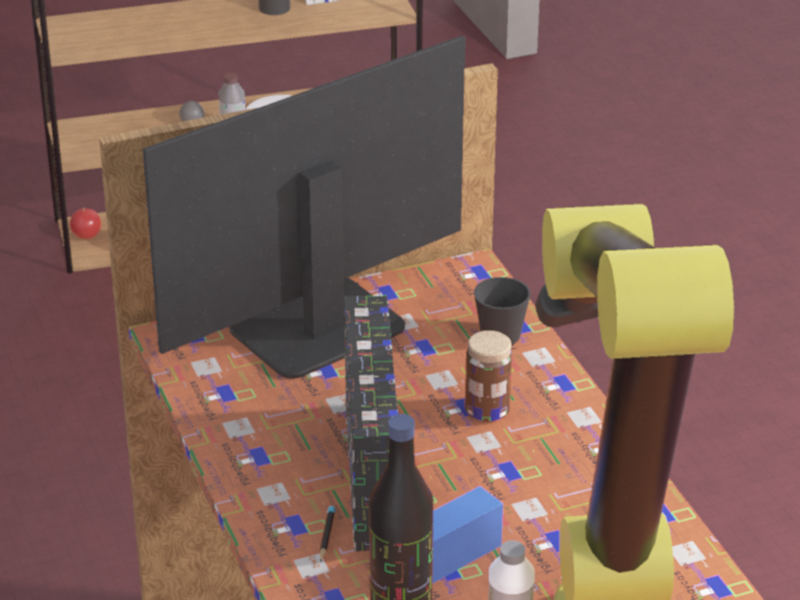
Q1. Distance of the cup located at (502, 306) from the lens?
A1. 3.04 m

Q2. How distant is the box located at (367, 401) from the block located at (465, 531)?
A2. 0.20 m

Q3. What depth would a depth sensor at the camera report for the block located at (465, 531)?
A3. 2.59 m

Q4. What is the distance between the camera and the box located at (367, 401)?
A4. 2.59 m

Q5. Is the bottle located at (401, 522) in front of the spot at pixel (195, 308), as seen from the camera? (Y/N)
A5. Y

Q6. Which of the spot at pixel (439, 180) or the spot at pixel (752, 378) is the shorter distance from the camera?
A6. the spot at pixel (439, 180)

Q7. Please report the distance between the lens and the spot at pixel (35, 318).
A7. 4.52 m

